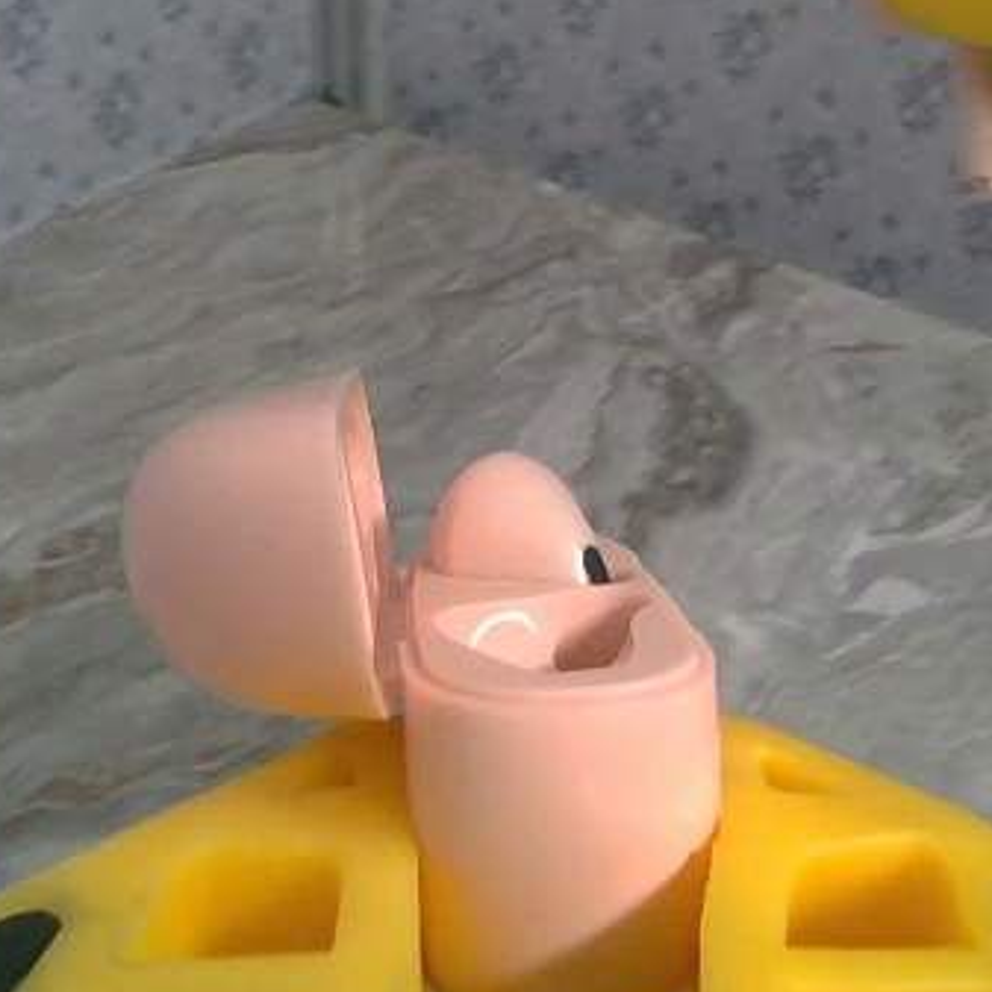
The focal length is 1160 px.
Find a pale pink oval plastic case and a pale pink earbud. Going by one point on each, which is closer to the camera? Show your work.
Pale pink oval plastic case: pixel (554, 687), depth ≈ 6.7 cm
Pale pink earbud: pixel (507, 522), depth ≈ 9.3 cm
Depths: 6.7 < 9.3
Closer to the camera: pale pink oval plastic case
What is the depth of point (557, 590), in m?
0.085
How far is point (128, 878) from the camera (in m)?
0.065
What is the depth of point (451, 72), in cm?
84.3
